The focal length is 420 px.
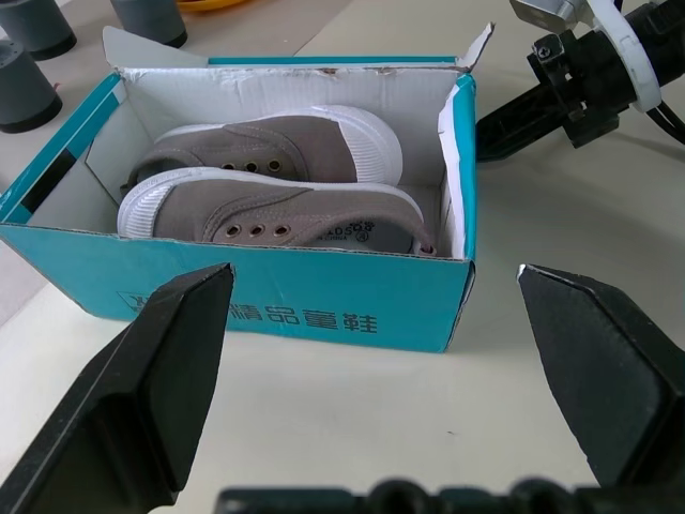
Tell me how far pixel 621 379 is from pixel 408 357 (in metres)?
0.166

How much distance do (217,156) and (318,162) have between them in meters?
0.058

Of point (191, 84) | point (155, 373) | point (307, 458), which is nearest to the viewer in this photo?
point (155, 373)

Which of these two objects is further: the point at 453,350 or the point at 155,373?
the point at 453,350

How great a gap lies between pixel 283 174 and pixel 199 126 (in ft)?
0.226

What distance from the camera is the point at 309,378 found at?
226 mm

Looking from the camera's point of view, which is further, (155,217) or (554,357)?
(155,217)

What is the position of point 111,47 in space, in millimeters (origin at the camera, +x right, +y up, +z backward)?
(-149, 137, -269)

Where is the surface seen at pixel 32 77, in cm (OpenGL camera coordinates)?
(-28.8, 16.9, -38.5)

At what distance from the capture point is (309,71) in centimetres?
24.0

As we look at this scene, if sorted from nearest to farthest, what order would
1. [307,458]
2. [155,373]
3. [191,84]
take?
1. [155,373]
2. [307,458]
3. [191,84]

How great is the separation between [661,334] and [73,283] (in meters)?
0.252

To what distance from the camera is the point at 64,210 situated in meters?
0.229

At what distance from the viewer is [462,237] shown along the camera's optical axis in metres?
0.175

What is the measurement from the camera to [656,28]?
0.695 feet

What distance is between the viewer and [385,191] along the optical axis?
218 millimetres

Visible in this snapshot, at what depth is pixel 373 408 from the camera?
0.214 m

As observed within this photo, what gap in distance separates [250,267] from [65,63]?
0.447 meters

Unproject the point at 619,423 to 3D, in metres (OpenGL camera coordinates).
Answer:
(0.046, -0.027, -0.068)

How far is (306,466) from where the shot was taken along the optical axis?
0.200 m

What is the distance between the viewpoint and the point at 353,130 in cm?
24.1

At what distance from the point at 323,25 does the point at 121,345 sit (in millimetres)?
484

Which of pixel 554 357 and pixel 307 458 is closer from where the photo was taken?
pixel 554 357
